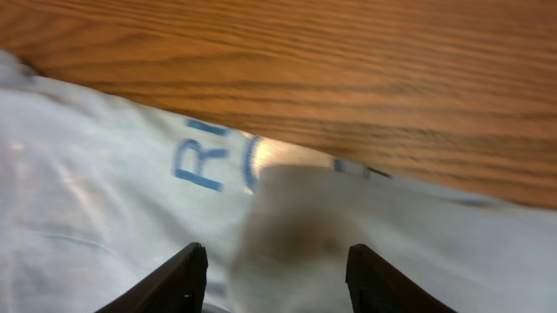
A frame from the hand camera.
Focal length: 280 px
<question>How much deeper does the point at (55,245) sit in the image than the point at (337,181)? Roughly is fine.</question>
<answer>roughly 40 mm</answer>
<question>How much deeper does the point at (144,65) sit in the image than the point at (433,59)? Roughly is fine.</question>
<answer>roughly 40 mm</answer>
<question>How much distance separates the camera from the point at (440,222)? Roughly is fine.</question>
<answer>roughly 151 mm</answer>
